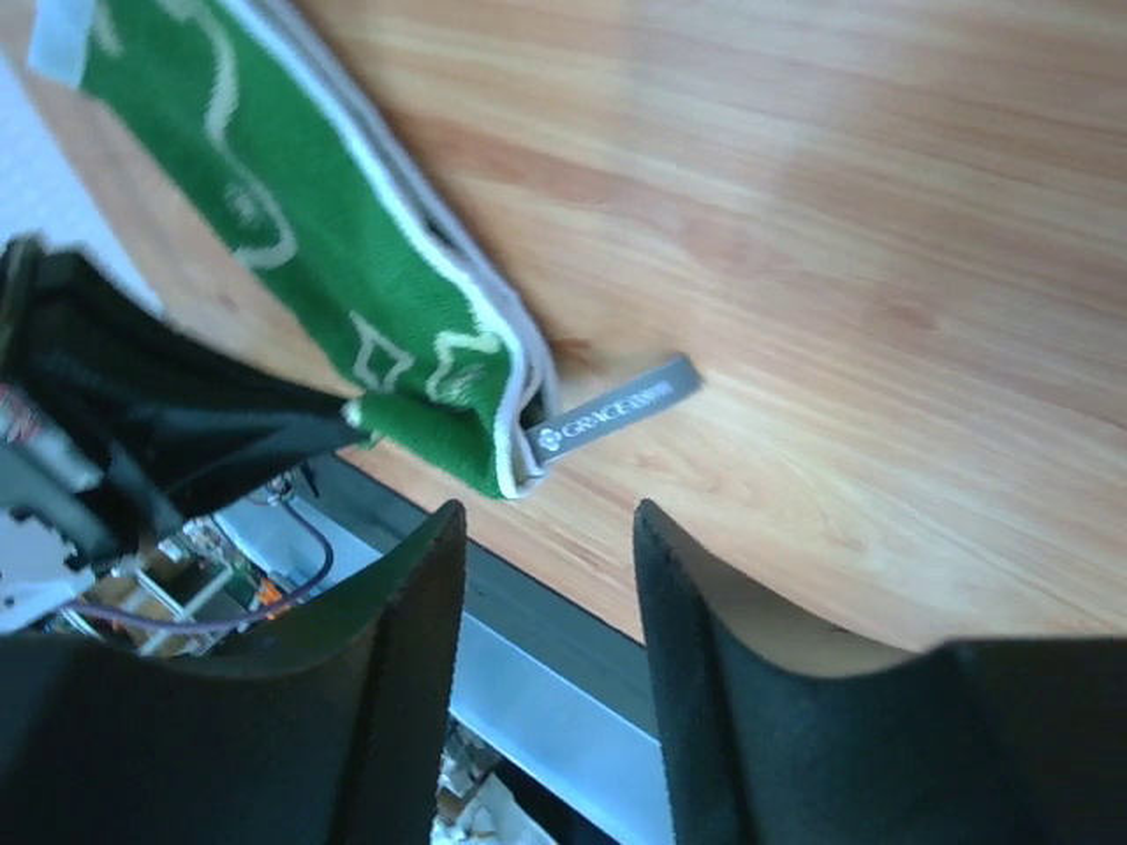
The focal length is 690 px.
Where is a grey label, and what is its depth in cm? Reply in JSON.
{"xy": [655, 391], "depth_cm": 20.5}
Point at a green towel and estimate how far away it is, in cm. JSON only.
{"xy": [224, 87], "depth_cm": 22.2}
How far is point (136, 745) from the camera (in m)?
0.04
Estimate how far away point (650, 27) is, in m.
0.14
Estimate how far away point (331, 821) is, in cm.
6.4
